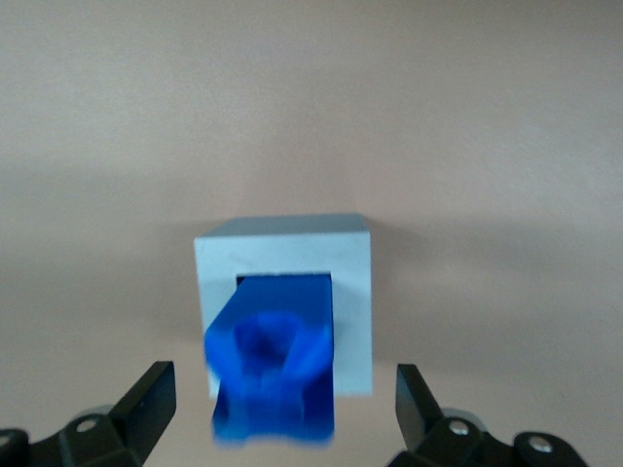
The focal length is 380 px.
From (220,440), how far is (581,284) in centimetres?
27.9

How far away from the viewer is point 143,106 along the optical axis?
0.263 metres

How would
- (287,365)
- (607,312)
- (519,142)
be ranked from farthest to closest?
(607,312)
(519,142)
(287,365)

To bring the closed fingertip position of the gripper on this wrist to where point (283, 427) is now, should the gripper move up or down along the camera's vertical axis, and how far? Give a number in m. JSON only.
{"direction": "down", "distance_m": 0.018}

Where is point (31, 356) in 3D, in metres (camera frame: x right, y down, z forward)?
(-0.229, 0.099, 0.299)

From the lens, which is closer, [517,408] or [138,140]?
[138,140]

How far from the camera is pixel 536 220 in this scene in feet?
0.897

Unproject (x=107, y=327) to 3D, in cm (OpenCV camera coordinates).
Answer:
(-16.4, 7.4, 29.4)

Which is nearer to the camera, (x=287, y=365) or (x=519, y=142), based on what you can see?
(x=287, y=365)

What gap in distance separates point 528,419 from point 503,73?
269mm

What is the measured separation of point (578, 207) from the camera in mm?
271

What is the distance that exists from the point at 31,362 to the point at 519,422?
398mm

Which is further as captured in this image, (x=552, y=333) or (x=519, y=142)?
(x=552, y=333)

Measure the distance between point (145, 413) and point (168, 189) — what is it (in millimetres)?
190

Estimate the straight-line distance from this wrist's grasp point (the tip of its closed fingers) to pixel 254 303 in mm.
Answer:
33

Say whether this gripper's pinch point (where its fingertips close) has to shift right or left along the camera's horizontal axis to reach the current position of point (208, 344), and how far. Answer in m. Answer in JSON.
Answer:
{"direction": "left", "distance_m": 0.031}

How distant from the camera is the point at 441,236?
277mm

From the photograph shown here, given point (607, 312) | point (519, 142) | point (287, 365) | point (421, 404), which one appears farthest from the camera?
point (607, 312)

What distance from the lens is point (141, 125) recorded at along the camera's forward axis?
0.266 m

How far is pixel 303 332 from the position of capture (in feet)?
0.477

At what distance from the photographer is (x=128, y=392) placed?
0.116 metres

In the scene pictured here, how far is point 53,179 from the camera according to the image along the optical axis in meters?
0.274

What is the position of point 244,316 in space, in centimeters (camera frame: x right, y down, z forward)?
(-2.9, 3.4, 15.5)

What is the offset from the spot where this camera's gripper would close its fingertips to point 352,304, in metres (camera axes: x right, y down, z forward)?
(0.030, -0.014, 0.055)

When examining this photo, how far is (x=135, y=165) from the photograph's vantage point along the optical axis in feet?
0.889

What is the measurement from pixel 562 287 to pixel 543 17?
0.631 feet

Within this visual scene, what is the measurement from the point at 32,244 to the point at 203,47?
197 mm
